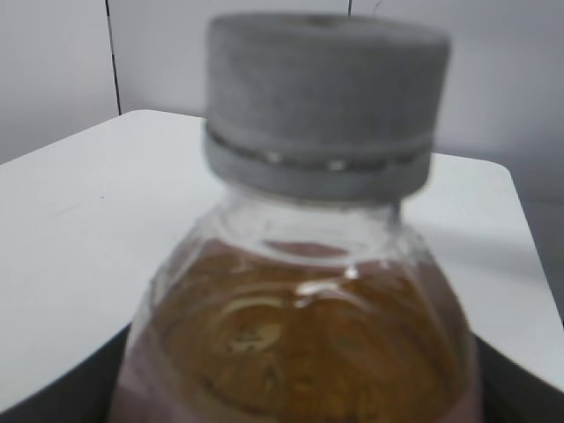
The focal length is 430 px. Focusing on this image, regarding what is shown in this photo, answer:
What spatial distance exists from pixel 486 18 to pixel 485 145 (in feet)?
0.533

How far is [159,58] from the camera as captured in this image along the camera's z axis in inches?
27.07

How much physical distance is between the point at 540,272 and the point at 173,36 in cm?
57.5

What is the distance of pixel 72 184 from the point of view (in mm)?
471

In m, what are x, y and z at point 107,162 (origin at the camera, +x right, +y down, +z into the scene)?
(-0.210, -0.042, 0.527)

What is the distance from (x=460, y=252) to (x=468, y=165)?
218 millimetres

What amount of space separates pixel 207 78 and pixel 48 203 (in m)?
0.321

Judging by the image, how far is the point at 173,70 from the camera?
0.689 meters

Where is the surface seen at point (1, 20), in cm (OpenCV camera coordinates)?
(-34.3, -21.6, 53.4)

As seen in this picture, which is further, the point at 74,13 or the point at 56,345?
the point at 74,13

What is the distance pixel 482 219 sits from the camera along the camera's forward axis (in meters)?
0.443

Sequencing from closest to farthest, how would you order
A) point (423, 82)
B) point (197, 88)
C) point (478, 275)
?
1. point (478, 275)
2. point (423, 82)
3. point (197, 88)

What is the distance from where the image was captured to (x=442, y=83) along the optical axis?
1.899 feet

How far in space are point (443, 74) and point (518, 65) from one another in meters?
0.086

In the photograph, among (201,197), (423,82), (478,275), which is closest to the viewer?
(478,275)

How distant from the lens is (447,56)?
1.842ft

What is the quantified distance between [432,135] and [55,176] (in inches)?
19.07

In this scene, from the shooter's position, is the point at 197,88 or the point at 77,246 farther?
the point at 197,88

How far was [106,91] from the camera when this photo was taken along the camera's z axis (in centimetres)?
71.2

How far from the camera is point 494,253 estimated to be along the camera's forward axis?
391 mm

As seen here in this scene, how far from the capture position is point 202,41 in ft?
2.151

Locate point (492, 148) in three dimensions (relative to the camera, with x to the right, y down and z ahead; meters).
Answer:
(0.285, -0.066, 0.592)

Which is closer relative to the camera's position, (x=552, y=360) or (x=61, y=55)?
(x=552, y=360)
